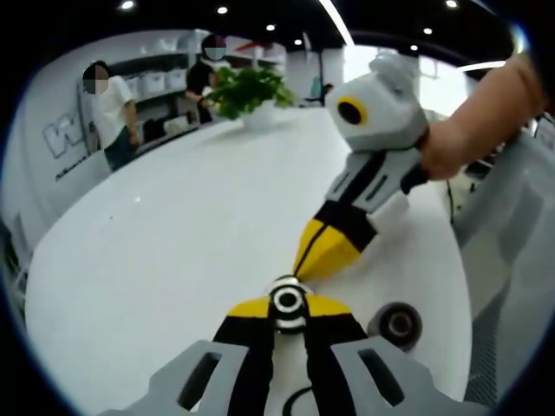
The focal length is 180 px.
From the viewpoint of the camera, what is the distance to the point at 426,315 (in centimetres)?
10.4

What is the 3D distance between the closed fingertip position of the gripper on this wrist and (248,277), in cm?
5.9

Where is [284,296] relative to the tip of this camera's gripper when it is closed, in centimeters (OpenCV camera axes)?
(-0.3, 0.2, 0.8)

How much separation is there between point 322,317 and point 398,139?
12.5 cm

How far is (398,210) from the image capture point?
0.111 m

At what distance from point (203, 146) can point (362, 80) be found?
2.058ft

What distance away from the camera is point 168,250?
0.194 metres

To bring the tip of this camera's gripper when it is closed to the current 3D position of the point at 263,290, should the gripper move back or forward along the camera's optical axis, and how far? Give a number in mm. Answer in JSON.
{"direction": "forward", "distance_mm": 33}

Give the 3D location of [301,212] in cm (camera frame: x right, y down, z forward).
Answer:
(2.1, 0.0, 23.5)

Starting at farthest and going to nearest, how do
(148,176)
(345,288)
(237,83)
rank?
1. (237,83)
2. (148,176)
3. (345,288)

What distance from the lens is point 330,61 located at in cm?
344.2

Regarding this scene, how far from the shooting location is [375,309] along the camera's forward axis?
0.122 meters

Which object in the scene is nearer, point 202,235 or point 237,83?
point 202,235

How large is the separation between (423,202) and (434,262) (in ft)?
0.407

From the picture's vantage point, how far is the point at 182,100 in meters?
2.058

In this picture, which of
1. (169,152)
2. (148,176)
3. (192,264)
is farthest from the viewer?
(169,152)

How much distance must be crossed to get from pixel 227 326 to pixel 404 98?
175 mm

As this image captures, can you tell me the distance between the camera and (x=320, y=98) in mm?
1662

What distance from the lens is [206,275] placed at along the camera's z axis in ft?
0.539

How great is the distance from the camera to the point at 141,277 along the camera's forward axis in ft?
0.518

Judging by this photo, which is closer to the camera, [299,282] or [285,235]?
[299,282]

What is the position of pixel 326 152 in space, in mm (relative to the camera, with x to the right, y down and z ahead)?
(99, -142, 412)

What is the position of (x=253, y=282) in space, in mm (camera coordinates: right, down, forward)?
(-28, 63, 157)

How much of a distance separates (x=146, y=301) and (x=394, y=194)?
23.9 cm

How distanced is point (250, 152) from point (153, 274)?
378 mm

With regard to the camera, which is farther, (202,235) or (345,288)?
(202,235)

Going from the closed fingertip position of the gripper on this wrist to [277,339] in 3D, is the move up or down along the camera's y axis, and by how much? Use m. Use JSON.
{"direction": "down", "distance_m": 0.035}
